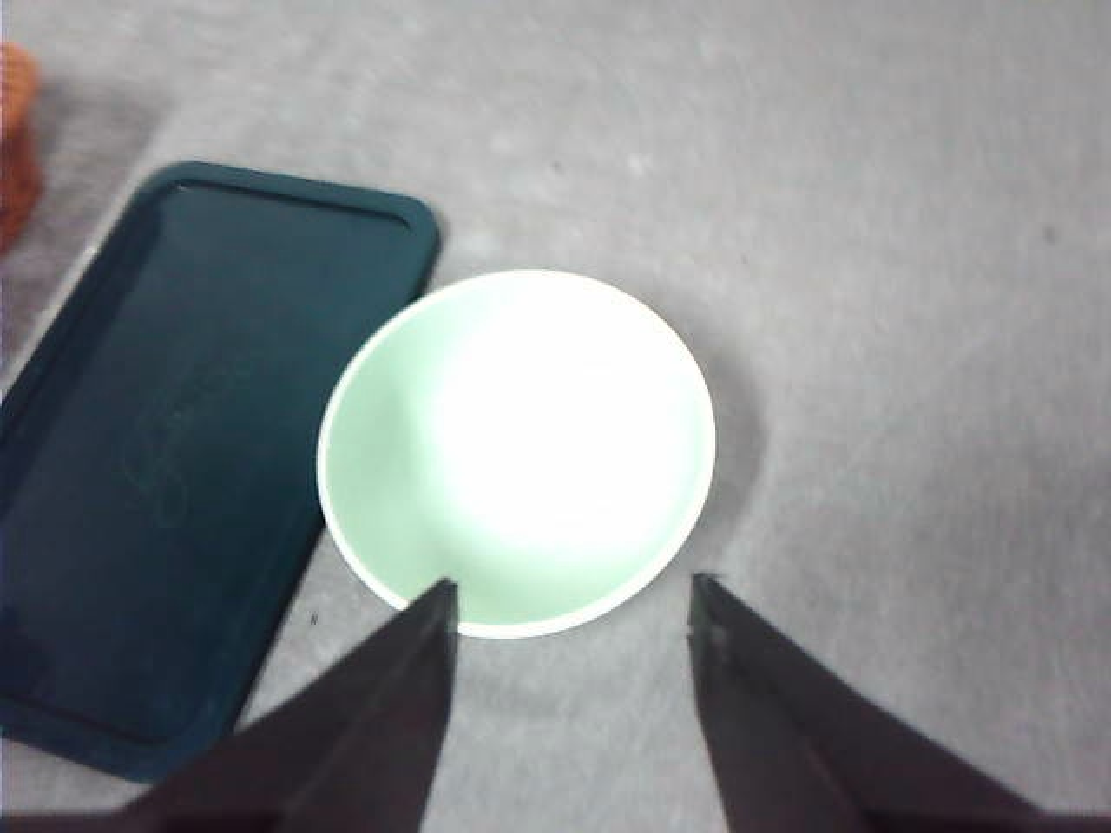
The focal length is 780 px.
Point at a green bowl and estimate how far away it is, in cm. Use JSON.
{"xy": [518, 452], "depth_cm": 32.7}
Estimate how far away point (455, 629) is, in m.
0.115
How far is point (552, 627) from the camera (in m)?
0.241
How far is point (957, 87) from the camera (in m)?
0.386
